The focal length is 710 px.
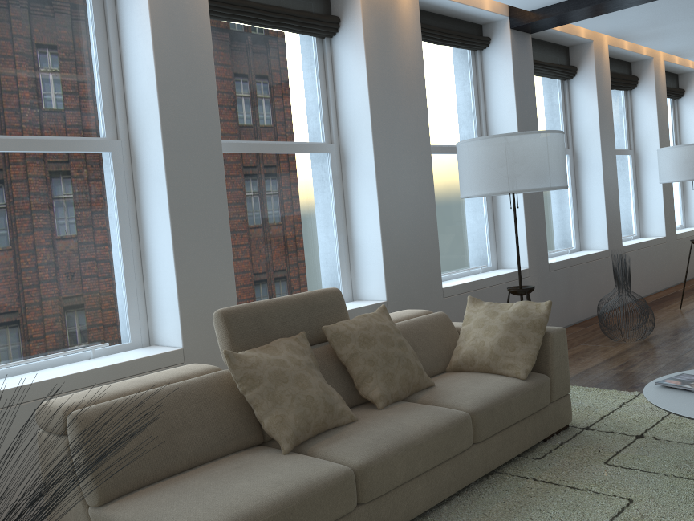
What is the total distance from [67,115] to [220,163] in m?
0.85

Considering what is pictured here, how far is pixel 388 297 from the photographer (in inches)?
203

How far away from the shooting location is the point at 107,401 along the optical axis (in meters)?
2.70

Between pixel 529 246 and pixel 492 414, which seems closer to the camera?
pixel 492 414

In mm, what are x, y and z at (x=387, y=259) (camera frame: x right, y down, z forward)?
(289, -6, 5144)

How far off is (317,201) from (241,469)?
271cm

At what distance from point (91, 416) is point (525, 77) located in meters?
5.38

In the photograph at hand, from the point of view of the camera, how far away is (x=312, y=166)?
16.7 feet

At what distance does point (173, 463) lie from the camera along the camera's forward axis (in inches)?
106

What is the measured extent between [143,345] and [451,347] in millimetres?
1760

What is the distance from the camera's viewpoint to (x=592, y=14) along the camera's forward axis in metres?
6.28

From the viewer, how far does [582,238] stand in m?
8.19

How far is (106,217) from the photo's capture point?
3.90 meters

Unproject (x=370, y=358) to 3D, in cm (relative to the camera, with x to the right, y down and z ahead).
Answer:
(11, 47, 343)

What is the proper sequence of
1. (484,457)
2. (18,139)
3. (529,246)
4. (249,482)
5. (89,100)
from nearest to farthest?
(249,482) < (484,457) < (18,139) < (89,100) < (529,246)

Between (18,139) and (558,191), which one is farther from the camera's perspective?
(558,191)

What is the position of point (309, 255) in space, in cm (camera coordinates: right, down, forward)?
(-27, -3, 504)

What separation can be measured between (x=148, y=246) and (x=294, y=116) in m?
1.58

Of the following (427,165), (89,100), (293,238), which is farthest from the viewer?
(427,165)

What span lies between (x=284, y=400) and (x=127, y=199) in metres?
1.70

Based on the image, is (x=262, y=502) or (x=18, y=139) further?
(x=18, y=139)

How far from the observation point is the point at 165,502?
7.97 ft

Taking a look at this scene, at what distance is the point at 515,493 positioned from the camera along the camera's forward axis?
3181 mm
